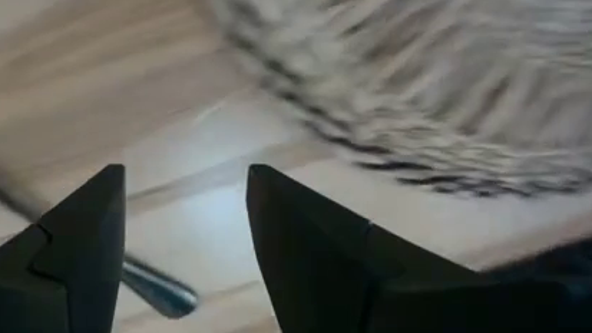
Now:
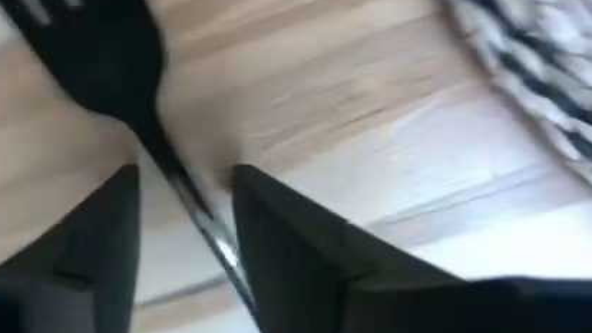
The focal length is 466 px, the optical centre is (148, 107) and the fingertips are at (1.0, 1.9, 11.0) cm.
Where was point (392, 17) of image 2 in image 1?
[195, 51]
